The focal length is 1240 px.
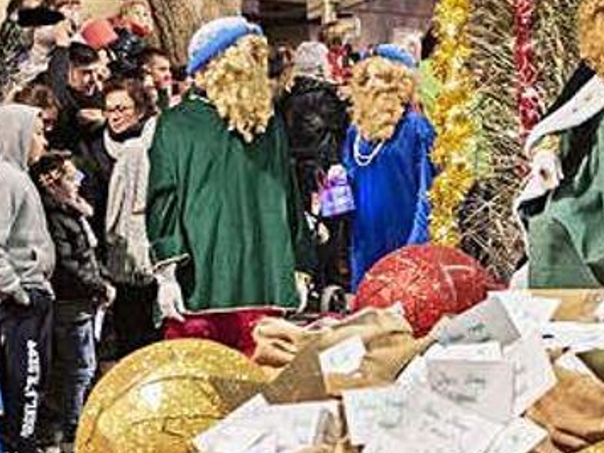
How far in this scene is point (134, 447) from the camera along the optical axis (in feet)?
9.04

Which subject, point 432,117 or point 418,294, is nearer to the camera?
point 418,294

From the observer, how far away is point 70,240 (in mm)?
5699

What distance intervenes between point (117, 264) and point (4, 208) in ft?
3.43

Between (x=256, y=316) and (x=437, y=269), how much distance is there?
138 centimetres

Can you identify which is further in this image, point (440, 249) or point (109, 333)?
point (109, 333)

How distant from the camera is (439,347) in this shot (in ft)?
8.93

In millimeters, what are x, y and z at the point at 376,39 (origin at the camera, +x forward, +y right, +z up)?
(21683, 1291, 3260)

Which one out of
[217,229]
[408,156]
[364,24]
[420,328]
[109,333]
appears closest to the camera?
[420,328]

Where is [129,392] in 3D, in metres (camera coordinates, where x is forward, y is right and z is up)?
(2.84, -0.40, -0.38)

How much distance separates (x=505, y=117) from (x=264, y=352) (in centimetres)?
298

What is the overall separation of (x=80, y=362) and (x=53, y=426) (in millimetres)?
322

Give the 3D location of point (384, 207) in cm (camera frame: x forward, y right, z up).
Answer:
(622, 41, 10)

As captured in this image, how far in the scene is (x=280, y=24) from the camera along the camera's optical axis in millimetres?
22835

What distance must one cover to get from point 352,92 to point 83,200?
1.52 meters

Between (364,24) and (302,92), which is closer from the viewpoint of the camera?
(302,92)

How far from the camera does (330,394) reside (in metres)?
2.74

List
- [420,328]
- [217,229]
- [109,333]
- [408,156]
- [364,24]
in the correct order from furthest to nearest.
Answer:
1. [364,24]
2. [109,333]
3. [408,156]
4. [217,229]
5. [420,328]

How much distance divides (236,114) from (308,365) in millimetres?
2399

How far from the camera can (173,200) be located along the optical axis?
5097 mm

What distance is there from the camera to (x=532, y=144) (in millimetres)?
4692

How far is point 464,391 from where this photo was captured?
2.38 metres

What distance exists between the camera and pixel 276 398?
2.72 meters
